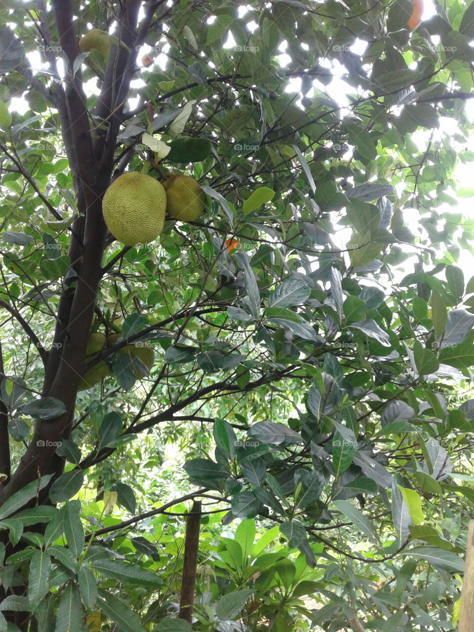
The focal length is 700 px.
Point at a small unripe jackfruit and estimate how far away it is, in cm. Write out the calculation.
Position in the image: (135, 209)
Opposite edges: (134, 245), (135, 171)
Size in the image = √((135 − 134)² + (245 − 171)²) = 74 px
Real size ≈ 25.1 cm
Depth = focal length × real size / size in the image = 700 × 25.1 / 74 = 237.4 cm
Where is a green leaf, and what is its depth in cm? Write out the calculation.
Position in the image: (127, 572)
Opposite edges: (91, 562), (162, 582)
Size in the image = √((162 − 91)² + (582 − 562)²) = 74 px
Real size ≈ 23.0 cm
Depth = focal length × real size / size in the image = 700 × 23.0 / 74 = 217.6 cm
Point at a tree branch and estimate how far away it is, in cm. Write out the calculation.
Position in the image: (147, 514)
Opposite edges: (85, 539), (207, 490)
Size in the image = √((207 − 85)² + (539 − 490)²) = 131 px
Real size ≈ 48.1 cm
Depth = focal length × real size / size in the image = 700 × 48.1 / 131 = 257.0 cm
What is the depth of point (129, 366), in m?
2.742
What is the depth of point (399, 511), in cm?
196.7
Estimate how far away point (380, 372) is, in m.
2.622
